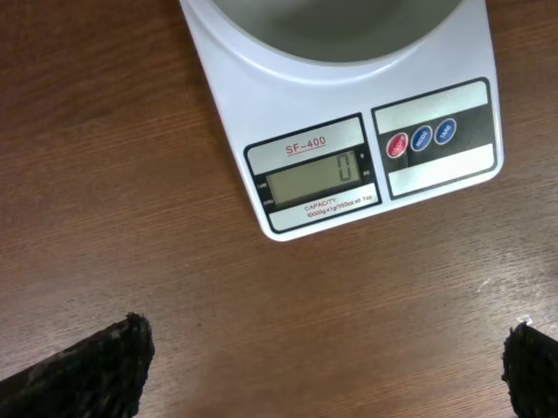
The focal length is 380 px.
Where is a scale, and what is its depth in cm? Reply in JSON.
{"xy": [353, 80], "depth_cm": 20.2}
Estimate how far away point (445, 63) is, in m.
0.205
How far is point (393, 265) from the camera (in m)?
0.257
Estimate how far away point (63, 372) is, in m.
0.068
